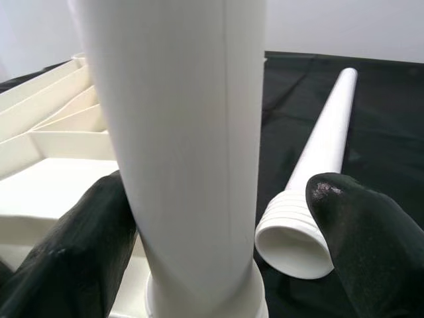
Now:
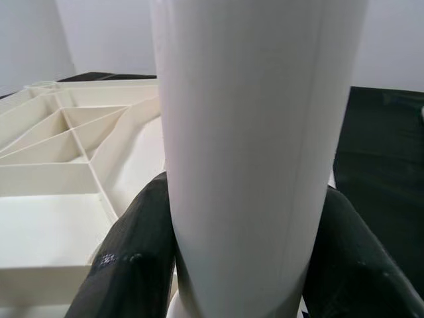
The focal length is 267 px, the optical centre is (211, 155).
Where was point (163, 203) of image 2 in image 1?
on the gripper
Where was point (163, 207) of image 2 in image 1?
on the gripper
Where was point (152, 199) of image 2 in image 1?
on the gripper
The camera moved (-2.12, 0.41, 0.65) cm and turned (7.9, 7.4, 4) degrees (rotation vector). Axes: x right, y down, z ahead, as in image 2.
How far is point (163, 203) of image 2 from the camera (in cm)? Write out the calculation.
Same point in image 1: it moves with the camera, so can't triangulate
Estimated depth ≈ 6.7 cm
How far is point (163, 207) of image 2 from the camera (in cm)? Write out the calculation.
Same point in image 1: it moves with the camera, so can't triangulate
Estimated depth ≈ 6.6 cm
